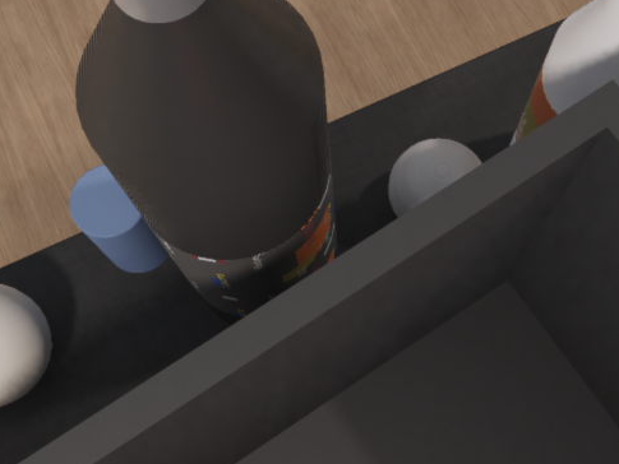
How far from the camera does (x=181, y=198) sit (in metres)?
0.299

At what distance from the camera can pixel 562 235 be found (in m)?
0.404

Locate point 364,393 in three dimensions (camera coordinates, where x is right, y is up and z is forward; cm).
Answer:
(3.1, -9.2, 50.2)

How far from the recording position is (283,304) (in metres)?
0.297

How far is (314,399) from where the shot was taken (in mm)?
463

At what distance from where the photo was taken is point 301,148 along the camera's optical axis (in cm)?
30.5

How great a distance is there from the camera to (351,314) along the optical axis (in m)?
0.326

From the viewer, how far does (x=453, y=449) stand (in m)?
0.489

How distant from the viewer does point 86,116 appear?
0.301 meters

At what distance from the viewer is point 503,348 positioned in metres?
0.505

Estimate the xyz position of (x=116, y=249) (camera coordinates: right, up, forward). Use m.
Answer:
(-0.106, -0.009, 0.485)

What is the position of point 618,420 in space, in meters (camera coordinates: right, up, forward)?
(0.171, -0.104, 0.482)
